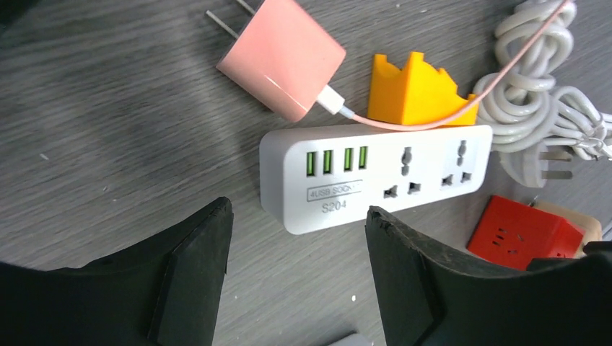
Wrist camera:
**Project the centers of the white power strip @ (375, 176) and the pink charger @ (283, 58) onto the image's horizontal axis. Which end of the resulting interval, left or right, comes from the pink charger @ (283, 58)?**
Left

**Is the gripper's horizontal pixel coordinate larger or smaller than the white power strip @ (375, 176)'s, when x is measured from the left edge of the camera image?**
Smaller

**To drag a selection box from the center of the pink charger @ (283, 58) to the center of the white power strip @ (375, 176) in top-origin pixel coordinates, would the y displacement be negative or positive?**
Positive

